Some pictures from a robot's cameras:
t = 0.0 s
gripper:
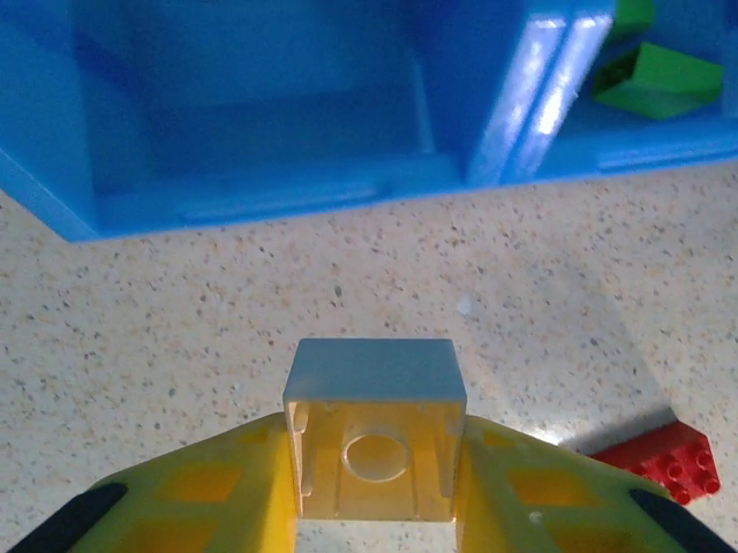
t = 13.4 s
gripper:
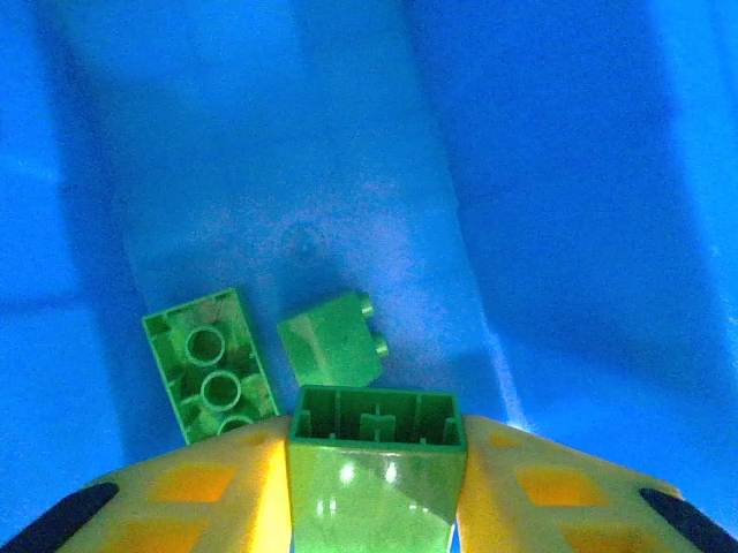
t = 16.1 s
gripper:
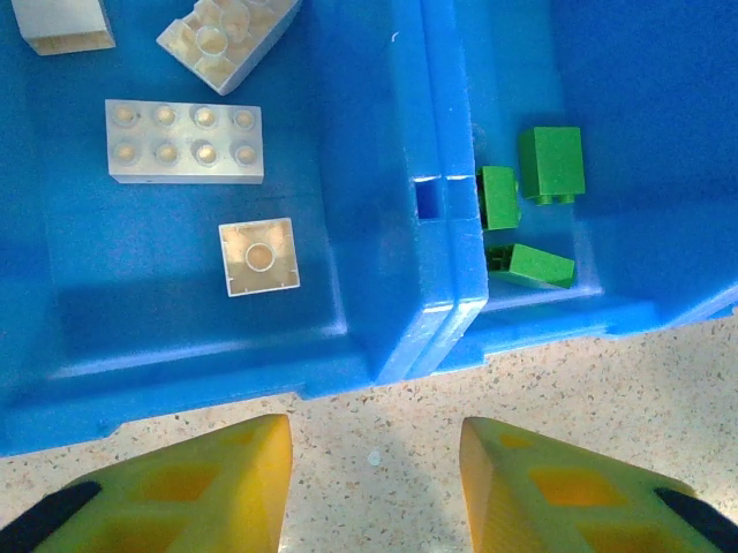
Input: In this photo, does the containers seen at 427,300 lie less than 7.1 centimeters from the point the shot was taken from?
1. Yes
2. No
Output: 2
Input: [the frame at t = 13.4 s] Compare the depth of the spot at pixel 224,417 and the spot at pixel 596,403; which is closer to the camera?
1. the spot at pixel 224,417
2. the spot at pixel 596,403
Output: 2
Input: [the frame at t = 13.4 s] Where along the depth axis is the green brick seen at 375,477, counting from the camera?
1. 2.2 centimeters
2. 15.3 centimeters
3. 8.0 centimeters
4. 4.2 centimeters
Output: 3
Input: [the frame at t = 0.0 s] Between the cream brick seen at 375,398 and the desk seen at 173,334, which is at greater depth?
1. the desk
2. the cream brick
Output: 1
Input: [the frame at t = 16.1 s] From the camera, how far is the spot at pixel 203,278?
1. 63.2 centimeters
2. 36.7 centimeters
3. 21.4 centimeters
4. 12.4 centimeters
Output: 3
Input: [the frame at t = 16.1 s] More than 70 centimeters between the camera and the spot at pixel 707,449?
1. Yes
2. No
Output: 2
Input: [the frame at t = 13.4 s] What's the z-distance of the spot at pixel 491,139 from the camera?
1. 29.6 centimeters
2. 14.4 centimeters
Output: 2
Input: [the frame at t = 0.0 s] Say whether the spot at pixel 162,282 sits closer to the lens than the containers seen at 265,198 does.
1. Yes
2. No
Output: 2
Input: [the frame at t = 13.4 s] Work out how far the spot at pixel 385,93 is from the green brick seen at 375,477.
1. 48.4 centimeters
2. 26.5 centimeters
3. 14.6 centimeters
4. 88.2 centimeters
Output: 3
